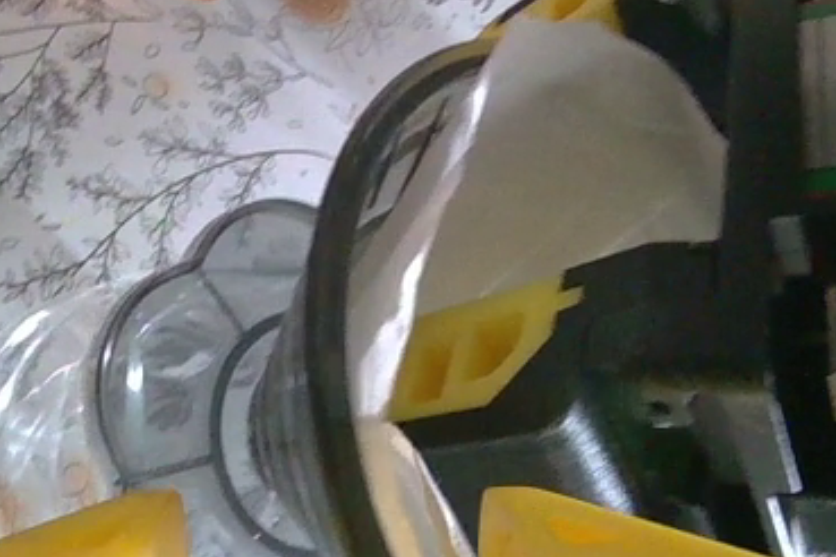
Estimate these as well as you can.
### After spinning the image a full circle, would the white coffee filter located at (587, 159) lie right or left of centre?
(A) right
(B) left
A

### Would a gripper nudging the white coffee filter located at (587, 159) straight to the image's closest side edge push it right or left?
(A) right
(B) left
A

